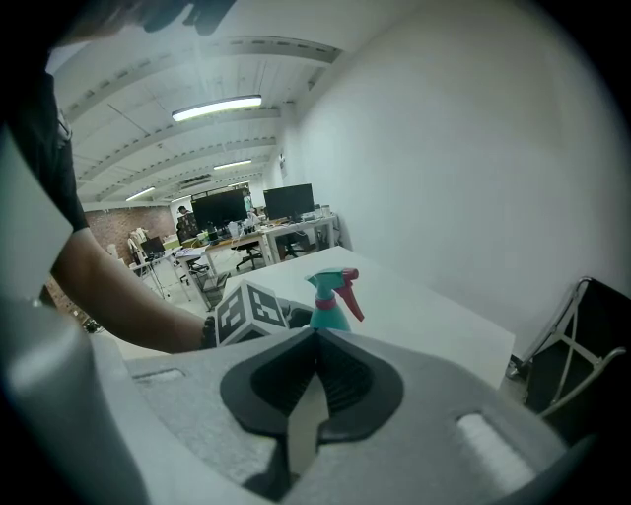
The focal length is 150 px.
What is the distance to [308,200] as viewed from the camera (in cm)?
180.4

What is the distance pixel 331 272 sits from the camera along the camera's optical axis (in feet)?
0.603

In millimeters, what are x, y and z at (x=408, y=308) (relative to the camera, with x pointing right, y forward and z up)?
(243, 349, -147)

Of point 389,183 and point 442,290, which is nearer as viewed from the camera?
point 442,290

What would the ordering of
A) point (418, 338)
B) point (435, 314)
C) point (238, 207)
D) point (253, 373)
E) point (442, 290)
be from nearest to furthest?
point (253, 373), point (418, 338), point (435, 314), point (442, 290), point (238, 207)

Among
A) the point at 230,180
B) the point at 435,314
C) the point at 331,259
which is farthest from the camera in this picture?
the point at 230,180

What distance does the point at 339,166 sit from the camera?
5.205 ft

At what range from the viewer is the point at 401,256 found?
1.229 m

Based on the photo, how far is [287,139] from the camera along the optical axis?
2.211m

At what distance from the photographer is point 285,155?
8.248 ft

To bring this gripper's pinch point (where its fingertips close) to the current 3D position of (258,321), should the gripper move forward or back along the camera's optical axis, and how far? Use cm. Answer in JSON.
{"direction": "forward", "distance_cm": 3.4}

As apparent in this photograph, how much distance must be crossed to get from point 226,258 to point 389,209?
131.35 inches

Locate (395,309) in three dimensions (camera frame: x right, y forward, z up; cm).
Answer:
(20.9, 35.7, -15.0)

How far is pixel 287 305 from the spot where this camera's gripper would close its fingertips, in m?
0.168

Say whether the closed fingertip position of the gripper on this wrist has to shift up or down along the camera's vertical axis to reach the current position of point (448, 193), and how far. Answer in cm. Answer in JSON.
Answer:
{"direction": "up", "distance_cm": 42.6}

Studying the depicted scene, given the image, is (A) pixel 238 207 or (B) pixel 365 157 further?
(A) pixel 238 207

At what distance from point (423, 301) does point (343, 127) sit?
5.759 feet

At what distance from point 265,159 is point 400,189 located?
458.9 centimetres

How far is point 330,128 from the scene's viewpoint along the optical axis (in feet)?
4.839

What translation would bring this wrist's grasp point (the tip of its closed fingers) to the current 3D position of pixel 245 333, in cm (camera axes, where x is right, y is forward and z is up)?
(-6.6, 2.4, -2.8)

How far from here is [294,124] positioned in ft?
7.008

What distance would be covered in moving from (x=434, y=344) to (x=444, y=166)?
3.326 feet

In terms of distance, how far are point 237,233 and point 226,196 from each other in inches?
16.87

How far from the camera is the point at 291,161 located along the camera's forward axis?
2.375 metres

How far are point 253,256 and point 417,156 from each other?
271.4cm

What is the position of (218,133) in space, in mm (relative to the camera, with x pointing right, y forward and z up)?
(-2176, 2373, 2625)
